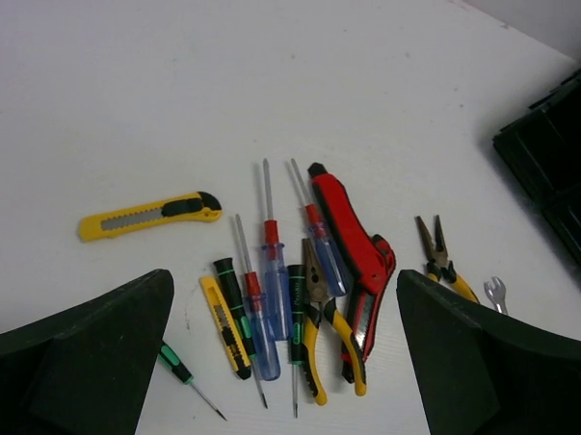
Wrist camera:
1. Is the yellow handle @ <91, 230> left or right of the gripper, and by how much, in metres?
left: 0.174 m
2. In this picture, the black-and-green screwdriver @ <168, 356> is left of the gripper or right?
left
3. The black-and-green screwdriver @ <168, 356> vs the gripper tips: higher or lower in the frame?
lower
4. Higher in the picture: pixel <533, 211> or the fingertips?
pixel <533, 211>
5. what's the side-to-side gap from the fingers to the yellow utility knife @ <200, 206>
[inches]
left: 3.4 in
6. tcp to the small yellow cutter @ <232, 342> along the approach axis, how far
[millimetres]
61 mm
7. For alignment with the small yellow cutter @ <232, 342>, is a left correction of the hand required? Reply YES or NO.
YES
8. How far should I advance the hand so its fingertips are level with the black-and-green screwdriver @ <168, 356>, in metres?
0.041 m
